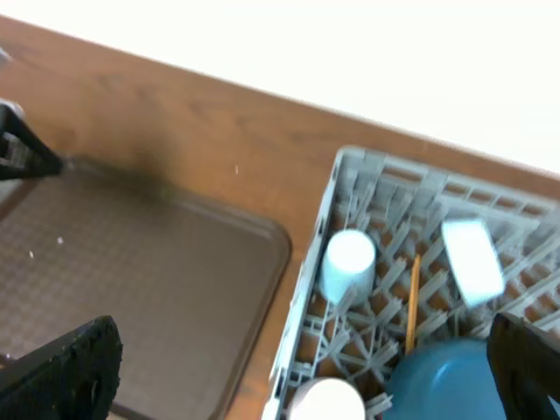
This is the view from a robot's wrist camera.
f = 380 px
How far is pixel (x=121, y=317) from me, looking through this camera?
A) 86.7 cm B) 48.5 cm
B
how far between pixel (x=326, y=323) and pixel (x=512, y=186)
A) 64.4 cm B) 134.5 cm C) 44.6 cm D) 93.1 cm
C
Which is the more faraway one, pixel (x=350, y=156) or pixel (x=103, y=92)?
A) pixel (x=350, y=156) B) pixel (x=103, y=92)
B
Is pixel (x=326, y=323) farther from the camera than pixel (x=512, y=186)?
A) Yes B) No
B
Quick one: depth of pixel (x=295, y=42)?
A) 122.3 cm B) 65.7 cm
B
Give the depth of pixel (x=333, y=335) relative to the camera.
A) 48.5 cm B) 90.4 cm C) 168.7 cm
A
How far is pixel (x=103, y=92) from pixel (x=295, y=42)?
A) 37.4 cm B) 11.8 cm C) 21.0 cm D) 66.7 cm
A
